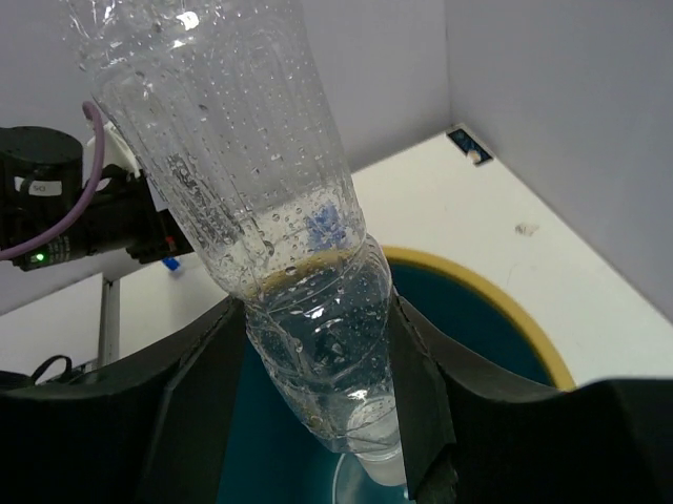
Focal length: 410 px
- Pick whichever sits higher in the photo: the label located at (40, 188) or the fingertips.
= the label located at (40, 188)
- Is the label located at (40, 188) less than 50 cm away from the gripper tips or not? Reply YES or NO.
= YES
